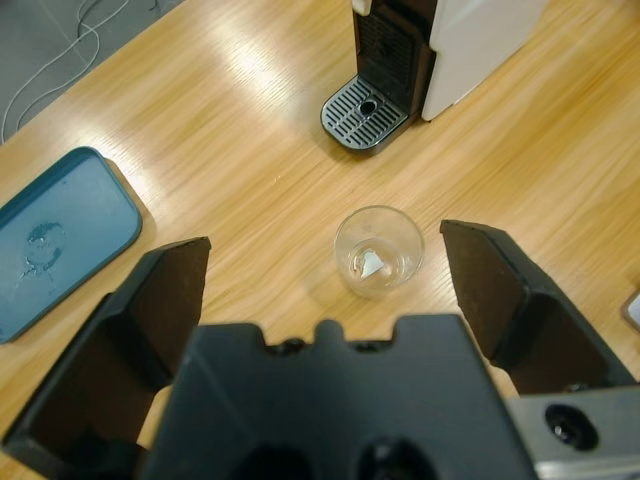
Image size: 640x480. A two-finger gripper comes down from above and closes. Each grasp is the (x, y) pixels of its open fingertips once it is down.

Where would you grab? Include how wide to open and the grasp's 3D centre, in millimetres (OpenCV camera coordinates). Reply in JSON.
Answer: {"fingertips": [[329, 235], [426, 237]], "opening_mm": 87, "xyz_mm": [46, -20, 269]}

